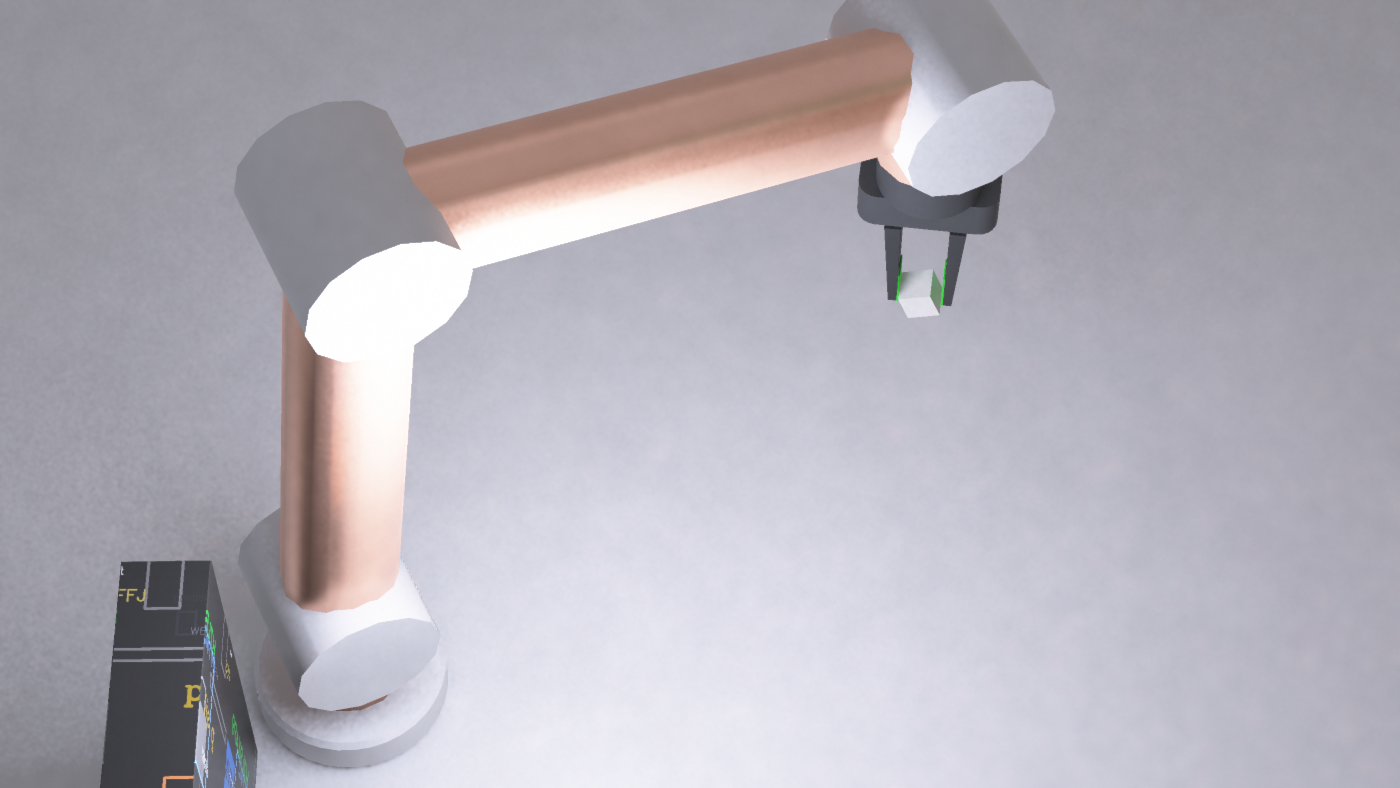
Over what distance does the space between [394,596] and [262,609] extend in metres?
0.10

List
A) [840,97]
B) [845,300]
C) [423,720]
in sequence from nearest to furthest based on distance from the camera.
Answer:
[840,97]
[423,720]
[845,300]

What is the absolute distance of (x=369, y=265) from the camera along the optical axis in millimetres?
1838

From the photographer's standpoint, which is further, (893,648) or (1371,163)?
(1371,163)

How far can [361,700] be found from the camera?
2244 millimetres

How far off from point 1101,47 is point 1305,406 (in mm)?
379

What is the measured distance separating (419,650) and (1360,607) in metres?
0.70

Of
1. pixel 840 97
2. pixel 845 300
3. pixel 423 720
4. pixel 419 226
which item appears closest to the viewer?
pixel 419 226

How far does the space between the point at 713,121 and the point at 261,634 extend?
0.63m

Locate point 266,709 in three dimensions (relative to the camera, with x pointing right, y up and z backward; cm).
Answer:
(-31.0, -22.6, -229.6)

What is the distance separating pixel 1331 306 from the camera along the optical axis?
99.65 inches

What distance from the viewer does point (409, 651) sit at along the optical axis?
222.0cm

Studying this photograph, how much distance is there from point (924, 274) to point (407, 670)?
45.7 cm

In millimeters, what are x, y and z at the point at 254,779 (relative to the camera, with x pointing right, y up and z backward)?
(-318, -275, -2291)

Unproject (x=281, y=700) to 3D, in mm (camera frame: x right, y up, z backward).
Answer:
(-299, -219, -2296)

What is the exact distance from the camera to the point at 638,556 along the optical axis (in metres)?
2.40

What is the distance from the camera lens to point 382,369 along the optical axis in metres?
1.96

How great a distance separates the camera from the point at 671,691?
7.683ft

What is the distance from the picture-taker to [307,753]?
7.535 feet

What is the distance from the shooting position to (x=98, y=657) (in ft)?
7.72

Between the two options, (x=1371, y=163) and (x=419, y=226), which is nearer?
(x=419, y=226)

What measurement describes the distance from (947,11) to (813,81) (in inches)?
4.12
